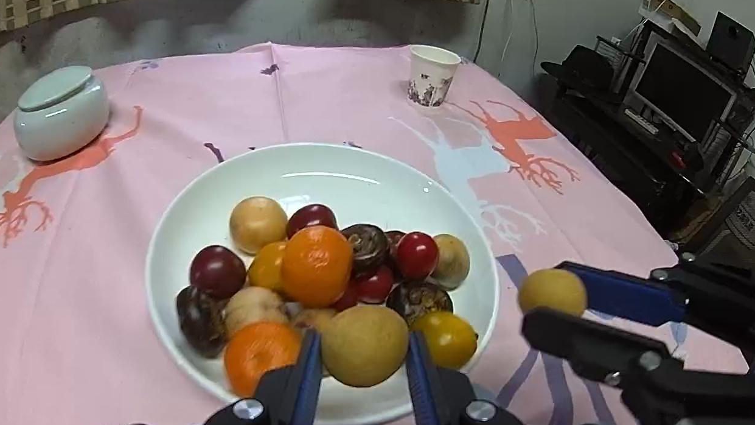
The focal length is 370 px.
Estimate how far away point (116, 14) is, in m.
0.72
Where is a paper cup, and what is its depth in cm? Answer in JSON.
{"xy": [433, 76], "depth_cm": 46.6}
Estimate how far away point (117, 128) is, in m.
0.39
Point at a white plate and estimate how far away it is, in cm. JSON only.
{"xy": [180, 246], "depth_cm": 25.9}
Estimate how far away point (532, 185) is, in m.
0.41
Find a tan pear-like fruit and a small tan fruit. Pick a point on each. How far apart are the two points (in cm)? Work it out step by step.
Tan pear-like fruit: at (363, 345), depth ≈ 10.7 cm
Small tan fruit: at (553, 290), depth ≈ 12.4 cm
Difference across the image ≈ 7.1 cm
Depth difference = 12.4 − 10.7 = 1.7 cm
Straight-line distance = √(difference across the image² + depth difference²) = √(7.1² + 1.7²) = 7.3 cm
